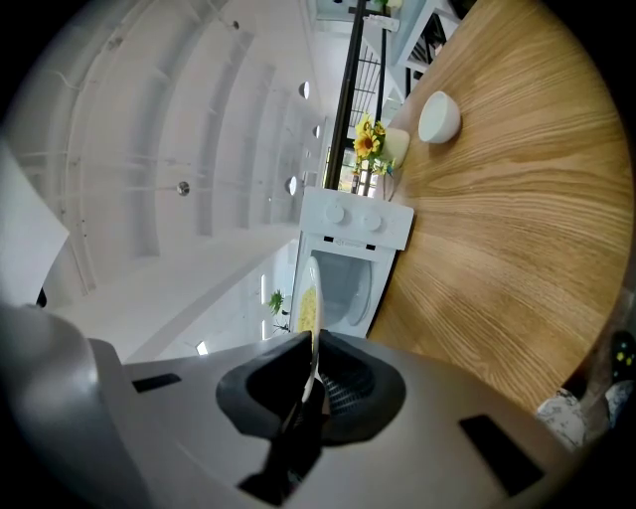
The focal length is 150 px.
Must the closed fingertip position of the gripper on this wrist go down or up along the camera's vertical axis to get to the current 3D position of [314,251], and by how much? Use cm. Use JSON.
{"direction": "up", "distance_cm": 7.2}

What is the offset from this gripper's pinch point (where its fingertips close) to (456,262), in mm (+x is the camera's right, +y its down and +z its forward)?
(206, -47, 61)

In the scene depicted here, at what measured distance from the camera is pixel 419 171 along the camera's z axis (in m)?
0.285

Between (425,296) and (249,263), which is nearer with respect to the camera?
(425,296)

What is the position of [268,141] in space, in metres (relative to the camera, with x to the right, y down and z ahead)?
(-1.413, -3.456, 3.656)

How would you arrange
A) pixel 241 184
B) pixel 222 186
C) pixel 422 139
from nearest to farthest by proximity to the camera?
1. pixel 422 139
2. pixel 222 186
3. pixel 241 184

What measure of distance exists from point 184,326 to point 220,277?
2.631ft

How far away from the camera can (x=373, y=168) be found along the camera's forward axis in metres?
0.412

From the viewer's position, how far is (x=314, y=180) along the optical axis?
19.222 feet

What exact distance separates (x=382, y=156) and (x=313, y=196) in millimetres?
269

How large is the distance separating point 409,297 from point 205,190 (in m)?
3.531

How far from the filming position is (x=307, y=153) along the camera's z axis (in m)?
5.217

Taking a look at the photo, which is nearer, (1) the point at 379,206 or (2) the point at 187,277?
(1) the point at 379,206

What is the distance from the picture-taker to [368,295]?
1.270 feet

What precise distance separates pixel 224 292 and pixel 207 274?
1.128 ft

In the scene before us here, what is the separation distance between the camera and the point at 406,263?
31.1 centimetres

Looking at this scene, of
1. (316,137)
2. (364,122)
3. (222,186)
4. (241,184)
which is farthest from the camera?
(316,137)

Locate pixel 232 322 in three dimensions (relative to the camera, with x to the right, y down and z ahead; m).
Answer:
(-2.345, 1.771, 3.654)

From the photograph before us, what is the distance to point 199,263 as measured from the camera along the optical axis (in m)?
1.977

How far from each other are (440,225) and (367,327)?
1.108 ft

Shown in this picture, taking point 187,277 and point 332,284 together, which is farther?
point 187,277

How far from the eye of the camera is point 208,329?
9.386 feet

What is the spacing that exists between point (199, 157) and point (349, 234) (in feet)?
11.196

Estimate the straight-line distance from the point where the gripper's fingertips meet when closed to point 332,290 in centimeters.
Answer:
56.5

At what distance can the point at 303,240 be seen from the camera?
352 mm

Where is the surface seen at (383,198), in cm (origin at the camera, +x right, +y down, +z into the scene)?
(26.5, -24.1, 54.6)

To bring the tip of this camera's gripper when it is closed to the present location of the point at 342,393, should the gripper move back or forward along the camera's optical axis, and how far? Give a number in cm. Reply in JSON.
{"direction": "back", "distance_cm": 3.3}
